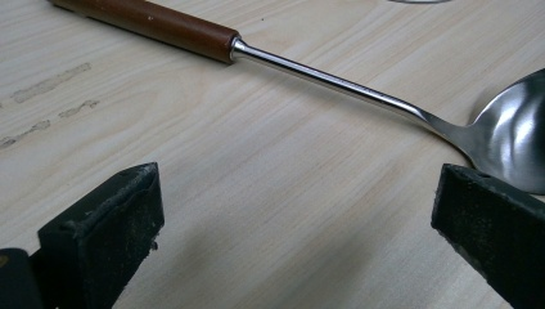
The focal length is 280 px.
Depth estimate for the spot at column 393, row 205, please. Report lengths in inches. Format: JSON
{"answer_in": 5.0}
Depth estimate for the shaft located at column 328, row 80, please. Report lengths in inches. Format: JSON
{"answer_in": 5.9}
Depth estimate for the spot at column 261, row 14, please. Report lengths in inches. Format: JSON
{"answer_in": 7.1}
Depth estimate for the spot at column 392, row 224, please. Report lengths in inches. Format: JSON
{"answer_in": 4.9}
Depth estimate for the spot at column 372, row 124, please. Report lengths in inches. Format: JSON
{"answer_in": 5.8}
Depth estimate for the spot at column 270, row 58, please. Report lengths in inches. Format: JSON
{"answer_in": 6.0}
